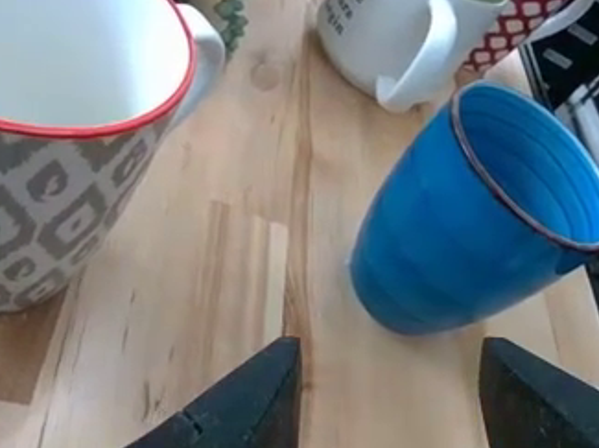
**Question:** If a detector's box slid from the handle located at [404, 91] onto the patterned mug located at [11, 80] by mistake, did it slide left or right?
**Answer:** Left

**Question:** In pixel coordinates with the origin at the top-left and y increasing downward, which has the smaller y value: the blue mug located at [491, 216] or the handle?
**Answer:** The handle

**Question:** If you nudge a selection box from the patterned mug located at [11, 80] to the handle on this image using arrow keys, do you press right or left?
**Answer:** Right

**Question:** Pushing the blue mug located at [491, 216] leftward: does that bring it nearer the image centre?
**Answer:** Yes

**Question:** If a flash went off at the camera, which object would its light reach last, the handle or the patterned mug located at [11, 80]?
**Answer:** The handle

